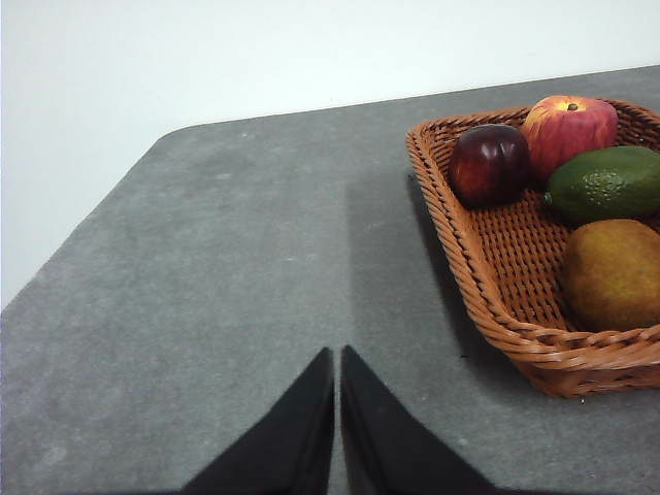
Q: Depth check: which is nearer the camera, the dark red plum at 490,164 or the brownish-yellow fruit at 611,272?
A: The brownish-yellow fruit is the nearer one.
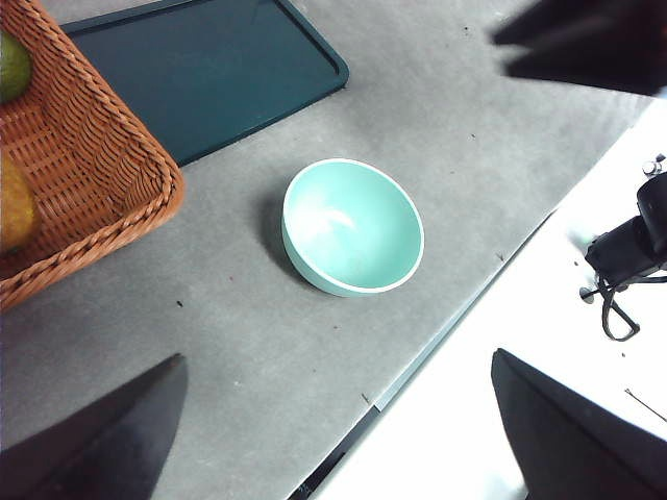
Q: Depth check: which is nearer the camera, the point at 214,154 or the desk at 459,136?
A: The point at 214,154 is the nearer one.
